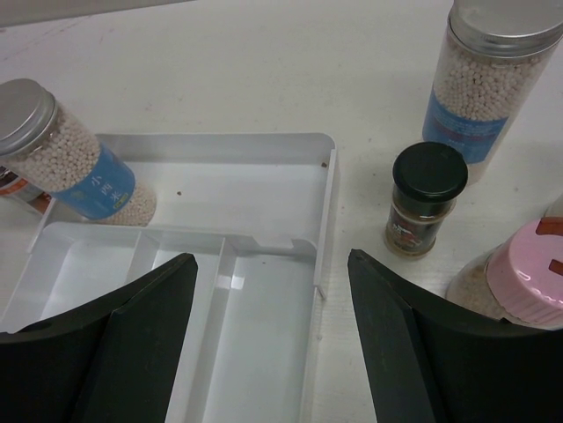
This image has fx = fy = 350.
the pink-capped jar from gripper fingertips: 11.8 centimetres
